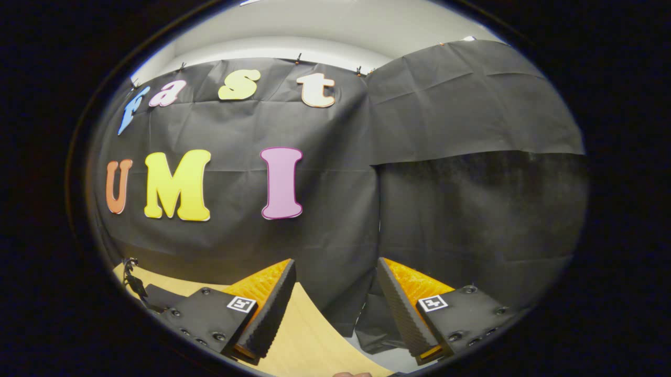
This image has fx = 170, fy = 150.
The distance from the camera to the spot at [474, 196] comes out to 474 mm.
Of the spot at [267, 146] and the spot at [475, 153], the one farther from the camera is the spot at [267, 146].
The distance between the lens and the spot at [217, 128] is 540 mm.
Between the spot at [396, 130] and the spot at [269, 198], the object deeper in the scene is the spot at [396, 130].
Relative to the camera, the spot at [415, 235] sits at a depth of 693 mm.
As the crow flies, the spot at [415, 235] to the spot at [269, 198] is 664 mm.
